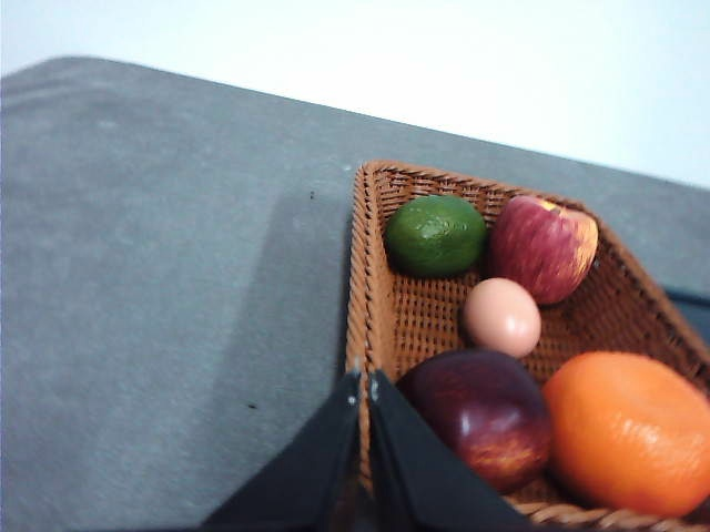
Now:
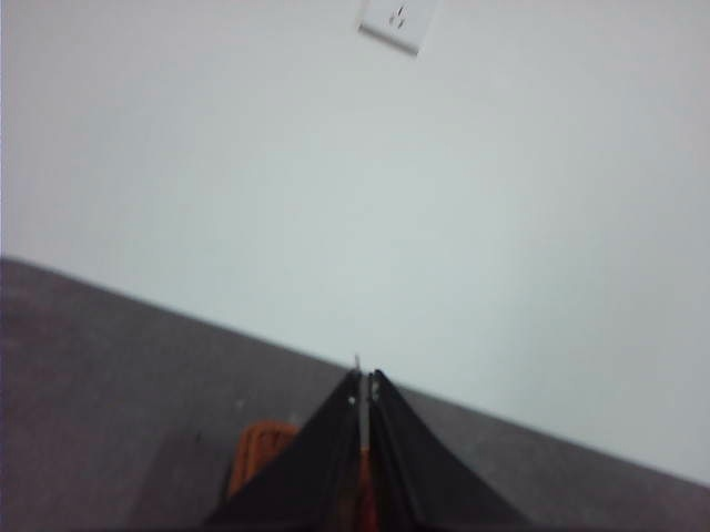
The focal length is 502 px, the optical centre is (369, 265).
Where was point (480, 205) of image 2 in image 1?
out of view
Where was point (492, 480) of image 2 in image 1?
[629, 224]
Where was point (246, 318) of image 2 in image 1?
[338, 89]
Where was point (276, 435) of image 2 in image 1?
[392, 171]
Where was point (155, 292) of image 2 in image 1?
[238, 70]
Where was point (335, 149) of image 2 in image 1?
out of view
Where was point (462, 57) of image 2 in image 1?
out of view
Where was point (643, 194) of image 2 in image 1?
out of view
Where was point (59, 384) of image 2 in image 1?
[165, 155]
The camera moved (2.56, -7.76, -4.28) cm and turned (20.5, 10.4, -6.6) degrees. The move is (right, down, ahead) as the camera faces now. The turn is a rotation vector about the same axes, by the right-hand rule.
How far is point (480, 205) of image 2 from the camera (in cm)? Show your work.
Same point in image 1: out of view, so can't triangulate
Depth by eye ≈ 76.7 cm
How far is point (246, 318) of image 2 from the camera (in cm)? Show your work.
Same point in image 1: (338, 89)
Lens distortion: small
Corrected for the turn = (338, 89) rotated by (-20.5, -10.4, 6.6) degrees = (258, 266)
Disparity in y = 266 - 318 = -52 px
Pixels from centre = 266 - 265 = 1 px
Depth = (focal length × move down - pixels from centre × move ahead) / disparity = (502 × (-7.76) - 1 × (-4.28)) / (-52) = (-3895.52 - (-4.28)) / (-52) = -3891.24 / (-52) = 74.8 cm
